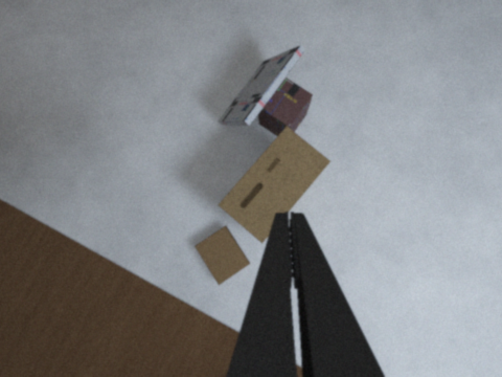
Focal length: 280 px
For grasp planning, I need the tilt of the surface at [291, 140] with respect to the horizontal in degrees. 0
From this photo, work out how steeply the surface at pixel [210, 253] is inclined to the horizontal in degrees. 0
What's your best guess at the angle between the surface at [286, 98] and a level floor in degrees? 0
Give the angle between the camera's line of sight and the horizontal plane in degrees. 81
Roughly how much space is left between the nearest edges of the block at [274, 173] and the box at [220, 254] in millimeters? 16
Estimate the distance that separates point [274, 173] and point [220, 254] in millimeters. 122
